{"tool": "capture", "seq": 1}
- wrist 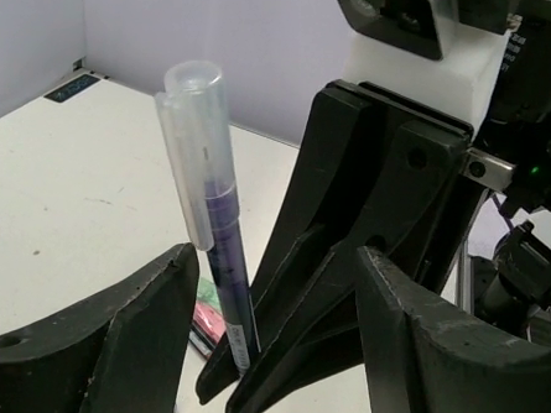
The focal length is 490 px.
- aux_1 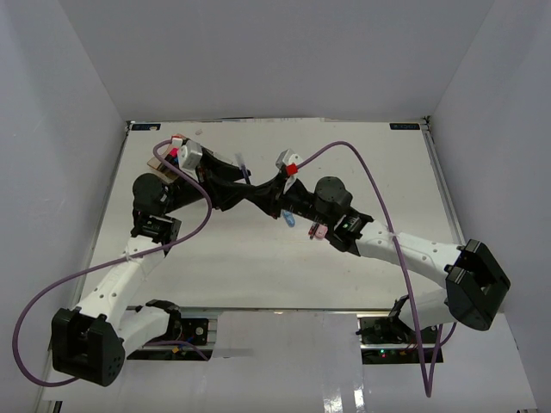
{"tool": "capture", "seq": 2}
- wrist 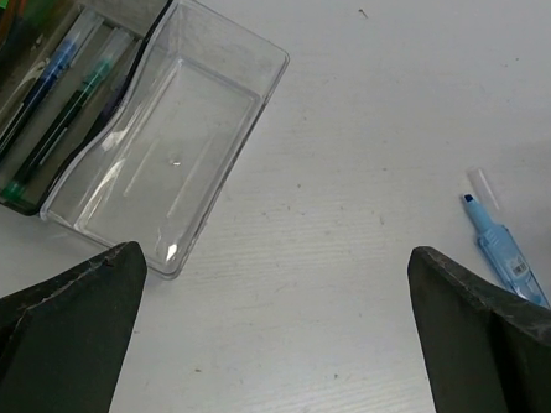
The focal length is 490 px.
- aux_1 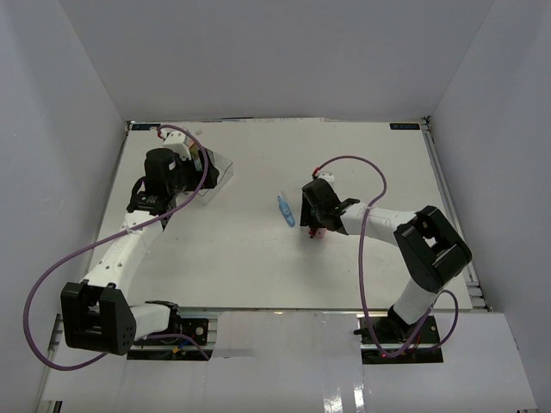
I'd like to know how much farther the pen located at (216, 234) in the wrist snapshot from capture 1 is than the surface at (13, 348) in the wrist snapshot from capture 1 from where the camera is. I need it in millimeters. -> 53 millimeters
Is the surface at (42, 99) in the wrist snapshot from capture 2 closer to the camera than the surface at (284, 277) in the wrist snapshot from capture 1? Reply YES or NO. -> NO
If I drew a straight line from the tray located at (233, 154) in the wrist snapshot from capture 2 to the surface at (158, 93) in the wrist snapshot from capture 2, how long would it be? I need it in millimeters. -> 69 millimeters
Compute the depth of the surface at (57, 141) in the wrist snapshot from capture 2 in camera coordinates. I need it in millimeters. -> 325 millimeters
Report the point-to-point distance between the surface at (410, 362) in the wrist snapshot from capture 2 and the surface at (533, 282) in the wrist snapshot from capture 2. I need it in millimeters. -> 120 millimeters
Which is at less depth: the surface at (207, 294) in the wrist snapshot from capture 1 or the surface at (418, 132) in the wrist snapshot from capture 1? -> the surface at (418, 132) in the wrist snapshot from capture 1
